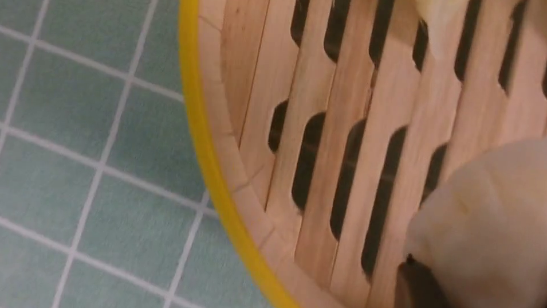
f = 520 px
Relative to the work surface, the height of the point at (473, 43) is 2.4 cm.
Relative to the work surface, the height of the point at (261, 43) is 3.0 cm.
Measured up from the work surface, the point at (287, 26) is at 2.8 cm.
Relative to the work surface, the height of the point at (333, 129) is 2.4 cm.
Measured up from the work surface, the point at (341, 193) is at 2.3 cm.
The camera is 21.5 cm above the work surface.
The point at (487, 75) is 2.5 cm above the work surface.
